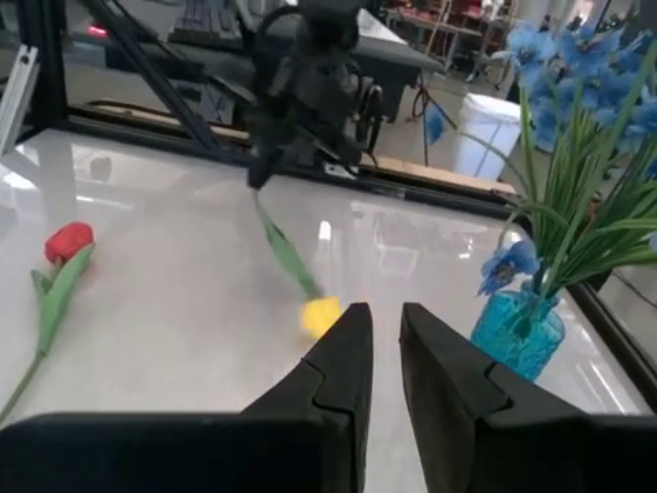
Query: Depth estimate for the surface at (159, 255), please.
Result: The camera is 45.5 centimetres from the surface at (159, 255).
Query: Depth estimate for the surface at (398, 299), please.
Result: The camera is 47.7 centimetres from the surface at (398, 299).
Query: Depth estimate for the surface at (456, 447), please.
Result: The camera is 6.7 centimetres from the surface at (456, 447).
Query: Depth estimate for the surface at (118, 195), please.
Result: The camera is 53.4 centimetres from the surface at (118, 195).
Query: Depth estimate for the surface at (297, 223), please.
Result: The camera is 56.8 centimetres from the surface at (297, 223).
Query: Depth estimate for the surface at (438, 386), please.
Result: The camera is 7.5 centimetres from the surface at (438, 386).
